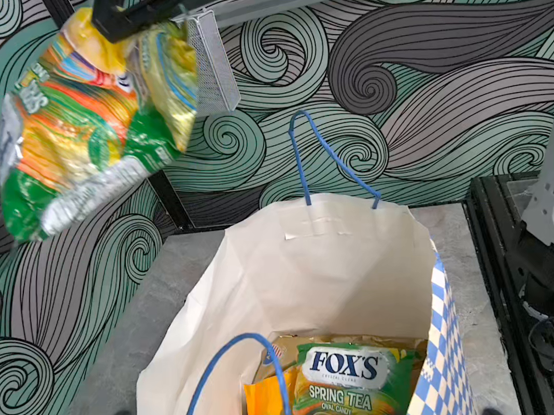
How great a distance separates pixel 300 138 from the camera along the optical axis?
779 mm

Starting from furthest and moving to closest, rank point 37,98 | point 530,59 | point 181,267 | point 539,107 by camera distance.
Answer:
point 181,267 > point 539,107 > point 530,59 > point 37,98

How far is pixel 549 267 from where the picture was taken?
389 millimetres

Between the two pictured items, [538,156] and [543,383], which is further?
[538,156]

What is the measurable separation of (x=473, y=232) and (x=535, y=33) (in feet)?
1.092

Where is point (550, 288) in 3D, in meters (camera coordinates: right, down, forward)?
(0.353, 0.099, 0.416)

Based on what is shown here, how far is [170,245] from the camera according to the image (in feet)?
2.956

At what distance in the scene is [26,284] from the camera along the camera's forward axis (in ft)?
2.039

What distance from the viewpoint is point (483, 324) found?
1.599ft

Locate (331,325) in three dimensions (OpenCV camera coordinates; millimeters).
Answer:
(80, 160, 488)

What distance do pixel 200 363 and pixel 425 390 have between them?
0.757ft

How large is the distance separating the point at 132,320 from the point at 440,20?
789 millimetres

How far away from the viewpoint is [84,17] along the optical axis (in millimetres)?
209

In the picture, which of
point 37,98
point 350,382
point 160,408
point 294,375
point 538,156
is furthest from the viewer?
point 538,156

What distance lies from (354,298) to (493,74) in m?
0.473

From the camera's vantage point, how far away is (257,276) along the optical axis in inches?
16.90

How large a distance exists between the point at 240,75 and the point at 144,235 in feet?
1.417

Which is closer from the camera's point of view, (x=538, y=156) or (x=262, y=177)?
(x=538, y=156)

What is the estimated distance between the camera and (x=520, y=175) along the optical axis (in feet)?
2.252

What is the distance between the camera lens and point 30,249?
635 mm

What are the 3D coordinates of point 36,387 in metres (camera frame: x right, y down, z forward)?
(-0.405, 0.287, 0.612)

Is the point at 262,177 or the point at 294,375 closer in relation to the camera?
the point at 294,375

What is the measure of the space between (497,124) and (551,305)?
35.7 centimetres
